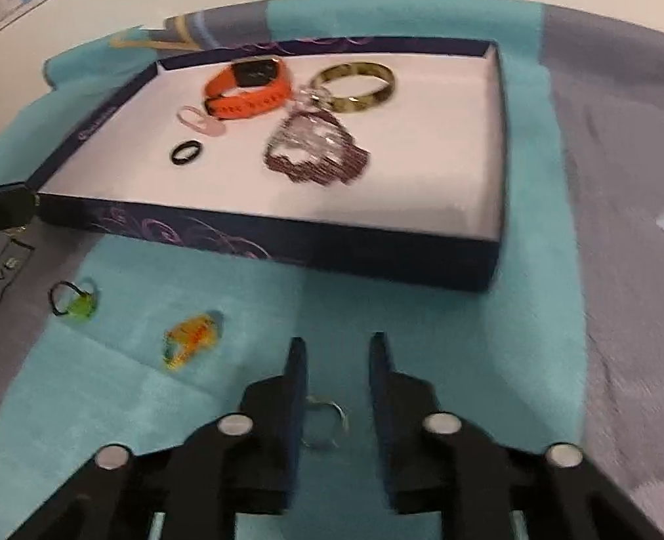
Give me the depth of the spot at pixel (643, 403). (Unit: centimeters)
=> 10.9 centimeters.
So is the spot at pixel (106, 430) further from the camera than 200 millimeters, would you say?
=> No
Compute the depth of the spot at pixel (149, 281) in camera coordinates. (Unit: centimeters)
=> Maybe 18.7 centimeters.
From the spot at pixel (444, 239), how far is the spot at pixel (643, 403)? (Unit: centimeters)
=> Best guess: 10.0 centimeters.
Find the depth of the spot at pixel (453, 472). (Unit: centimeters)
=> 6.6 centimeters or so.
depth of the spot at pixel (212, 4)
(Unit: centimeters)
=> It's roughly 35.6 centimeters from the lens.
